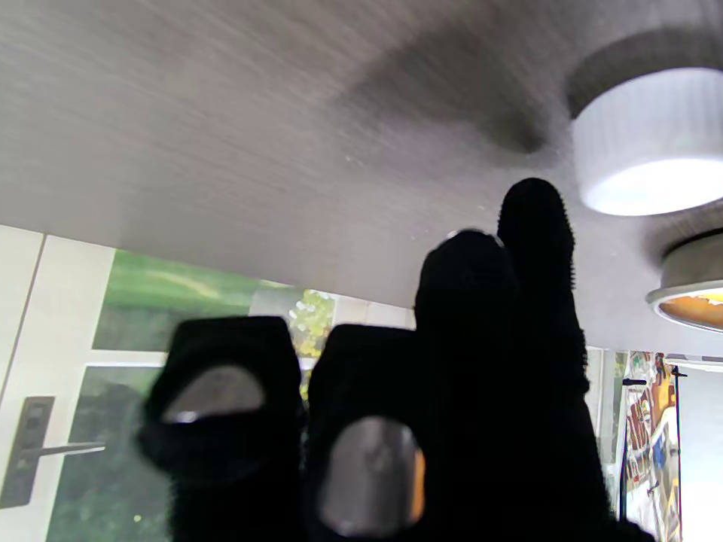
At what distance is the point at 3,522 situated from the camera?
309 mm

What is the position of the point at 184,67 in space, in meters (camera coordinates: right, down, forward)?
(-0.036, -0.042, 0.089)

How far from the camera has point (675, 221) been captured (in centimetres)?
12.9

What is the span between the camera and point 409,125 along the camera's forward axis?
9.6 cm

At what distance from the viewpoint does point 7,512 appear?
31.0cm

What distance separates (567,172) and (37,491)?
39.8 centimetres

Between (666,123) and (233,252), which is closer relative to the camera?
(666,123)

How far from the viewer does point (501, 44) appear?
67 mm

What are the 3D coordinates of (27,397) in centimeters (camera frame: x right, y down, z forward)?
(-22.9, 8.8, 31.4)

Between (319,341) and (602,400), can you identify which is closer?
(319,341)

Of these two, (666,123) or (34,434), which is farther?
(34,434)

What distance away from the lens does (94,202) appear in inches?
8.14

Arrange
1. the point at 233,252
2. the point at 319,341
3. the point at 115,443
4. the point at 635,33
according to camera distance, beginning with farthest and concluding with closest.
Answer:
the point at 319,341
the point at 115,443
the point at 233,252
the point at 635,33

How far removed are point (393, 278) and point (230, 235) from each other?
0.119m

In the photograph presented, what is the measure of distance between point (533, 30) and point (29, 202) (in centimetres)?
25.0

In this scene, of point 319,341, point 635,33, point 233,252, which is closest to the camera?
point 635,33

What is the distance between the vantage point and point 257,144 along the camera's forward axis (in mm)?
119

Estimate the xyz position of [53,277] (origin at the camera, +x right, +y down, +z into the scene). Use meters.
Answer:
(-0.216, 0.004, 0.321)

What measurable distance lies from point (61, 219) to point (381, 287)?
222 millimetres

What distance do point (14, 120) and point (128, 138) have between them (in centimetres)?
3.1

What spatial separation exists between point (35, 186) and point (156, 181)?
0.069 metres

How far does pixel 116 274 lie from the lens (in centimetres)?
34.4

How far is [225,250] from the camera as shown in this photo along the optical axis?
27.8cm
